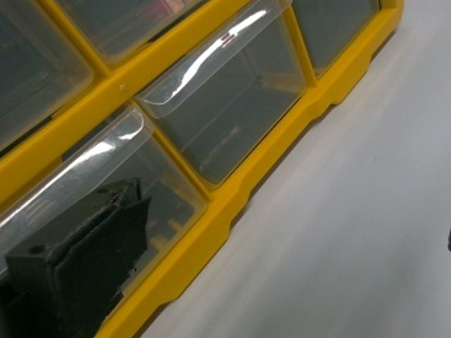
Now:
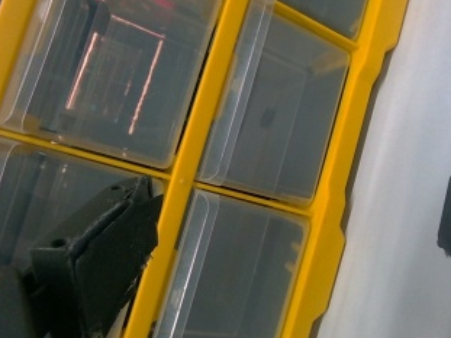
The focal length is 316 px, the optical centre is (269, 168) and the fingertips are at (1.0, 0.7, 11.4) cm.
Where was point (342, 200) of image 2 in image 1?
[245, 200]
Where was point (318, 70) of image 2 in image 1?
[267, 84]
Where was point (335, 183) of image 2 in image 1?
[247, 181]
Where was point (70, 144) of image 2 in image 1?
out of view
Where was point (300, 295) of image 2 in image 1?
[161, 274]
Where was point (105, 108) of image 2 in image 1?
out of view
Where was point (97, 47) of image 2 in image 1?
out of view
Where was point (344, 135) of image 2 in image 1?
[273, 146]
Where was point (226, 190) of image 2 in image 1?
[158, 130]
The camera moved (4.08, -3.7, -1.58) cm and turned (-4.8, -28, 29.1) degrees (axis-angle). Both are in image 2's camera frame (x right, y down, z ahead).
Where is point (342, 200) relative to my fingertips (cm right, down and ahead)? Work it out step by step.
In image 1: (245, 200)
Lens distortion: small
With the camera's turn undone = (245, 200) rotated by (4.8, 28, -29.1) degrees = (414, 143)
Disparity in x = 414 - 342 = 72 px
Pixels from centre = 414 - 269 = 145 px
Depth = (focal length · move right - pixels from centre · move ahead) / disparity = (316 · 4.08 - 145 · (-1.58)) / 72 = (1289.28 - (-229.1)) / 72 = 1518.38 / 72 = 21.1 cm
Right of the camera = (x - centre x) · depth / focal length = (342 - 269) · 21.1 / 316 = 4.9 cm
Down from the camera = (y - centre y) · depth / focal length = (200 - 168) · 21.1 / 316 = 2.1 cm
From the fingertips = (right, down, depth) - fingertips = (4.9, 2.1, 21.1) - (1.0, 0.7, 11.4) = (3.9, 1.4, 9.7) cm
If I closed now, would that point be between the fingertips? no
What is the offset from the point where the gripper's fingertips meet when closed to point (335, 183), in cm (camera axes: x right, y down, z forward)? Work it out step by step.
In image 1: (247, 181)
Lens distortion: small
With the camera's turn undone = (247, 181) rotated by (4.8, 28, -29.1) degrees = (406, 123)
Disparity in x = 406 - 335 = 71 px
Pixels from centre = 406 - 269 = 137 px
Depth = (focal length · move right - pixels from centre · move ahead) / disparity = (316 · 4.08 - 137 · (-1.58)) / 71 = (1289.28 - (-216.46)) / 71 = 1505.74 / 71 = 21.2 cm
Right of the camera = (x - centre x) · depth / focal length = (335 - 269) · 21.2 / 316 = 4.4 cm
Down from the camera = (y - centre y) · depth / focal length = (183 - 168) · 21.2 / 316 = 1.0 cm
From the fingertips = (right, down, depth) - fingertips = (4.4, 1.0, 21.2) - (1.0, 0.7, 11.4) = (3.4, 0.3, 9.8) cm
If I closed now, would that point be between the fingertips? no
